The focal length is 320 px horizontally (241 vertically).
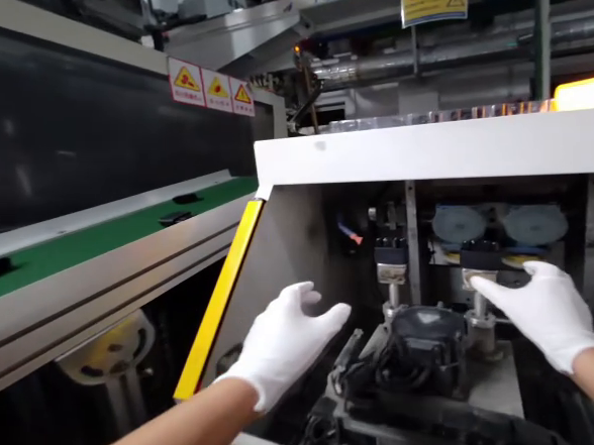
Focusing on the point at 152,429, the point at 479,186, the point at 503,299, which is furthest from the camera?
the point at 479,186

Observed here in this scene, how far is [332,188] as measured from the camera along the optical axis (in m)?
0.951

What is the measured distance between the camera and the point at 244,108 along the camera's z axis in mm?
1404

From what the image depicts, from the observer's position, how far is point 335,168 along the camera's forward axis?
51.9 cm

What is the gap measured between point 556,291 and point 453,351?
148 mm

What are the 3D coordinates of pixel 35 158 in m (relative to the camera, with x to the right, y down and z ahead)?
(-0.826, -0.280, 1.173)

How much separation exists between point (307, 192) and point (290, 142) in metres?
0.231

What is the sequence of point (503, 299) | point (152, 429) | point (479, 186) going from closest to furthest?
point (152, 429) < point (503, 299) < point (479, 186)

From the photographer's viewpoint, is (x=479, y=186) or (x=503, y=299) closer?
(x=503, y=299)

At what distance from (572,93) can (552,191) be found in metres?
0.357

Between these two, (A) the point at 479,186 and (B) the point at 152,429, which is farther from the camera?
(A) the point at 479,186

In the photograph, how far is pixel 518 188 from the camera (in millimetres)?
672

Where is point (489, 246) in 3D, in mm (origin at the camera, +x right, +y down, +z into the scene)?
(260, 44, 403)

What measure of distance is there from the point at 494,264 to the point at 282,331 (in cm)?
30.2

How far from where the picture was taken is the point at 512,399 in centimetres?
36.5

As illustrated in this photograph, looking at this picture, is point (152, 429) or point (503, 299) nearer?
point (152, 429)

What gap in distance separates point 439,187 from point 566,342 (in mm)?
652

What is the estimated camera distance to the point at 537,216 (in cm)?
48.6

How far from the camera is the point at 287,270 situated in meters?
0.700

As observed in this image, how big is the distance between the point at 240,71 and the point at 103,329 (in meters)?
2.059

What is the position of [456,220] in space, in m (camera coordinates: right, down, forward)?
(0.284, -0.004, 0.535)

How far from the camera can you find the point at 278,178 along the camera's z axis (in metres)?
0.575

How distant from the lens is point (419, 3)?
1212 millimetres
